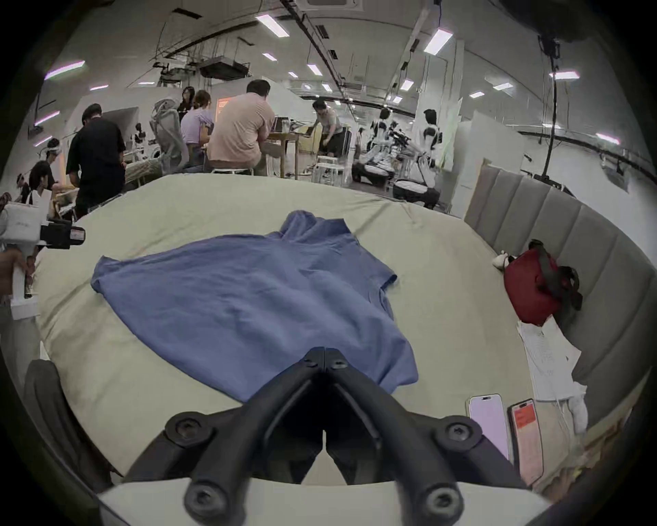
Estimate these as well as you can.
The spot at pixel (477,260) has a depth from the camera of 52.6 cm.
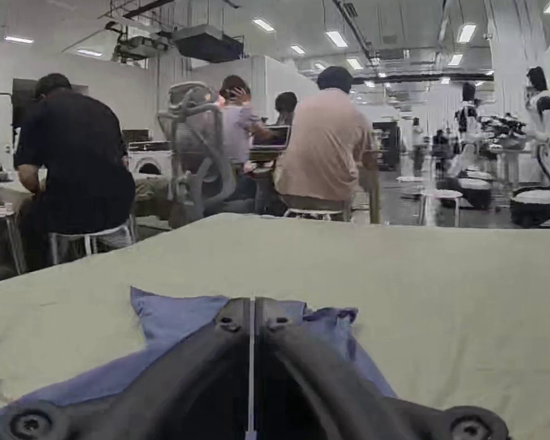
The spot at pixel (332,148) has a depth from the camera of 145.5 cm.
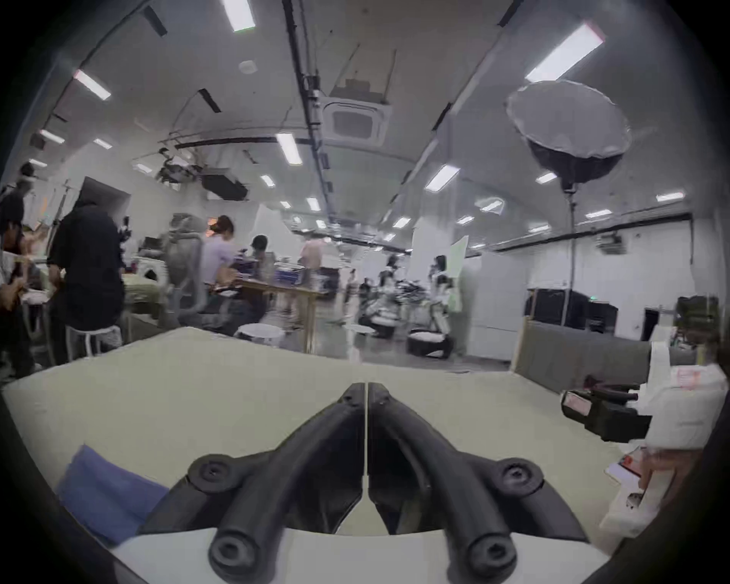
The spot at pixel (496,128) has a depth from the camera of 341.4 cm.
